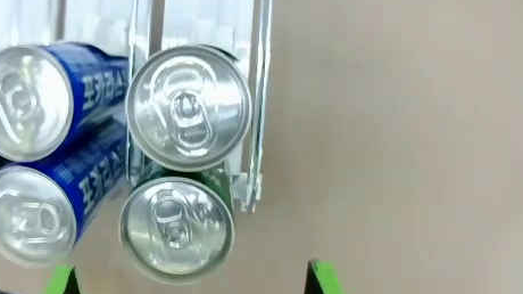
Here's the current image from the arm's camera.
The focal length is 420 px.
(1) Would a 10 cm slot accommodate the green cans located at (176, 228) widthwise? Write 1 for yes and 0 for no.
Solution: 1
